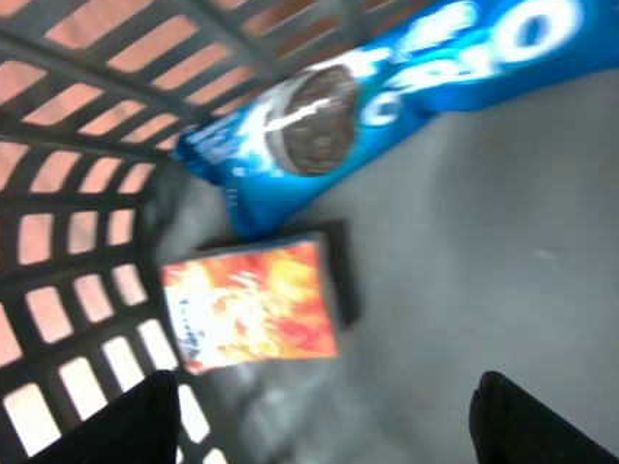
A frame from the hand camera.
Measuring the gap starting at the gripper and ending at the Oreo pack, which direction would the ruler point, from the camera's view, right or left?
A: left
B: right
-> B: right
Packing a shelf left to right in the order shown in the photo, does the Oreo pack go in after or before the packet located at (249, 296)?
A: before
B: after
-> B: after
Viewed upside down, would the Oreo pack look higher in the photo than the packet located at (249, 296)?
A: no
B: yes
-> A: no
